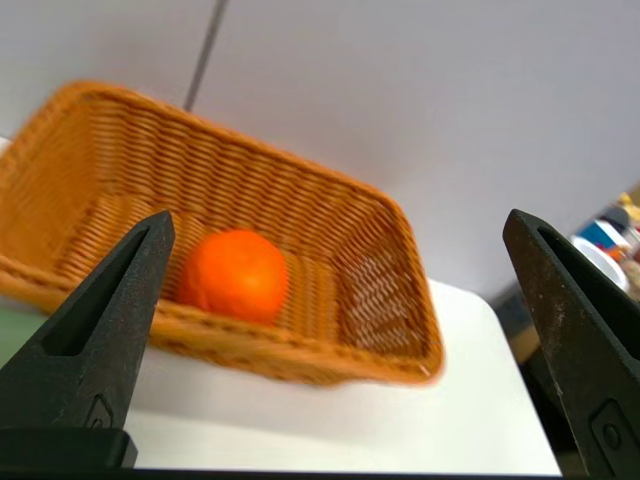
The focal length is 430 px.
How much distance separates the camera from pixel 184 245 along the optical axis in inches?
14.31

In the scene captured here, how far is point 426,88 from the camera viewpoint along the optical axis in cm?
34.9

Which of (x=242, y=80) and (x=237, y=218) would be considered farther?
(x=237, y=218)

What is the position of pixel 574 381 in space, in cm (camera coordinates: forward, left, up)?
(8.8, -5.1, -2.8)

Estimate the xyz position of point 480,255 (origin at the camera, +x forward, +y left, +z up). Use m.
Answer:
(0.494, -0.179, -0.018)

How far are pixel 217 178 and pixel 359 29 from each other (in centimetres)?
16.3

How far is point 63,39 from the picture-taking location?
0.995 feet

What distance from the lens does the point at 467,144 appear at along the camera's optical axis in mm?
390

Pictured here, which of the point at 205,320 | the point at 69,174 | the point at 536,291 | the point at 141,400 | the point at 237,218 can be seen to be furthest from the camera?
the point at 237,218

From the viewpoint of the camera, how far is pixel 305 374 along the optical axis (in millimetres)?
307

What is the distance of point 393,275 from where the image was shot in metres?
0.361

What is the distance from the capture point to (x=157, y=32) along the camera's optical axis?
306mm

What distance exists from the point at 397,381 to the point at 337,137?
0.209 m

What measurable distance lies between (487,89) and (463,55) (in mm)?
39

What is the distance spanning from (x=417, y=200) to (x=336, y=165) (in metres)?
0.092

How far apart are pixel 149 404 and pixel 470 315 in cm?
36.6

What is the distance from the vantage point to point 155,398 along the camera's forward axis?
0.275 meters

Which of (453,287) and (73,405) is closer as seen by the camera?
(73,405)

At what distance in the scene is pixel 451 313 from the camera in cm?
49.1

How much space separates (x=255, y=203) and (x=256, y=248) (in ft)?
0.363

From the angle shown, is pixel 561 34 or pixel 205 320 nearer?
pixel 205 320

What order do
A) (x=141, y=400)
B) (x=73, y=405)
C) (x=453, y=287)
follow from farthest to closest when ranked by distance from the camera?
1. (x=453, y=287)
2. (x=141, y=400)
3. (x=73, y=405)

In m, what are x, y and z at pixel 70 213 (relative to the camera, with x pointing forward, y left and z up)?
(0.312, 0.186, 0.020)
